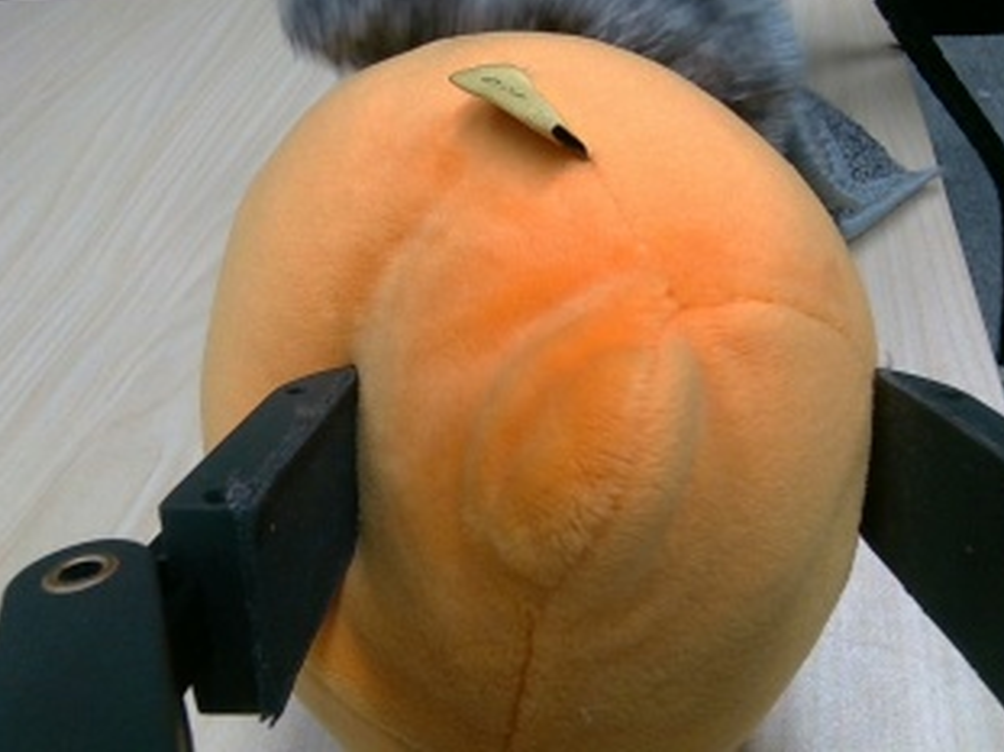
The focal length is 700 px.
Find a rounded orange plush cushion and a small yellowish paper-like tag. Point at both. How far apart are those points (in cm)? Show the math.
Rounded orange plush cushion: pixel (592, 314), depth ≈ 7.4 cm
Small yellowish paper-like tag: pixel (498, 82), depth ≈ 8.1 cm
Offset in the image plane ≈ 2.9 cm
Depth offset = 8.1 - 7.4 = 0.7 cm
Distance = sqrt(offset in the image plane^2 + depth offset^2) = sqrt(2.9^2 + 0.7^2) = 3.0 cm
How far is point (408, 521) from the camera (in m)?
0.080
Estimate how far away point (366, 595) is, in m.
0.084
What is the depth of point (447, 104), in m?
0.084
